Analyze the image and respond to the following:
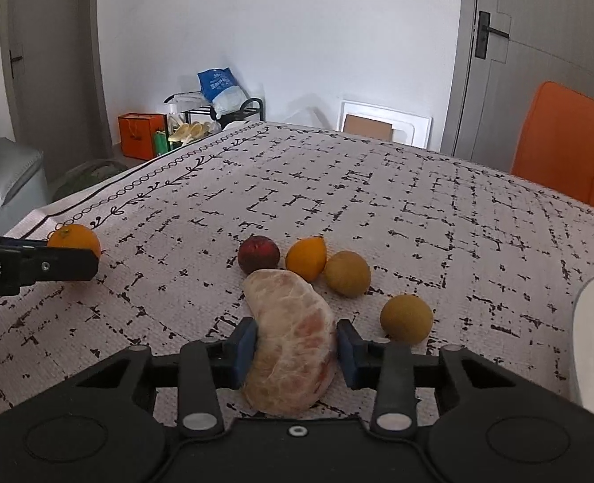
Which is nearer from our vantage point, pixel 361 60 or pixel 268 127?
pixel 268 127

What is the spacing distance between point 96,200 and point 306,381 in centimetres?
28.0

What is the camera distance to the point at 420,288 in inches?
7.72

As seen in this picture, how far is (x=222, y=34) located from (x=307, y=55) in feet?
1.869

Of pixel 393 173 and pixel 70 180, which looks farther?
pixel 70 180

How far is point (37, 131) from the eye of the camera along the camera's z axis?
1.750m

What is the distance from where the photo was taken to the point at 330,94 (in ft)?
5.293

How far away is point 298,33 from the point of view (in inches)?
58.66

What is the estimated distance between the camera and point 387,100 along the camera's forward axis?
150.0cm

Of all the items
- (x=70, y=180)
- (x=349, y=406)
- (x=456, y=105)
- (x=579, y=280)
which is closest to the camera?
(x=349, y=406)

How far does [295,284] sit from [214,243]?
0.101 meters

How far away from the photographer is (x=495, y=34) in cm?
107.0

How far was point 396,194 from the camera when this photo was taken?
0.979ft

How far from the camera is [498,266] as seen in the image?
0.210m

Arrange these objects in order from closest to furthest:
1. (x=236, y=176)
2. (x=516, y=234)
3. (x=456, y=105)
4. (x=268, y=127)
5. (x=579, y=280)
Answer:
1. (x=579, y=280)
2. (x=516, y=234)
3. (x=236, y=176)
4. (x=268, y=127)
5. (x=456, y=105)

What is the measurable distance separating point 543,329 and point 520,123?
151.2 centimetres

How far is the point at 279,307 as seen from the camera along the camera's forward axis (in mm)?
135

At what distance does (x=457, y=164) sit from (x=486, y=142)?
1261 millimetres

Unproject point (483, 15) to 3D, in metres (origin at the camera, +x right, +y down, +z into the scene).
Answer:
(0.833, -1.021, 1.046)

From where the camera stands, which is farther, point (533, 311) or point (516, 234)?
point (516, 234)

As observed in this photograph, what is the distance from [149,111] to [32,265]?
2.472 m

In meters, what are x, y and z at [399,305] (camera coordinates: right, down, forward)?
(0.053, 0.033, 0.162)

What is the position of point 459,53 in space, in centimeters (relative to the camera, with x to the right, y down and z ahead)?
(74.2, -86.3, 120.5)
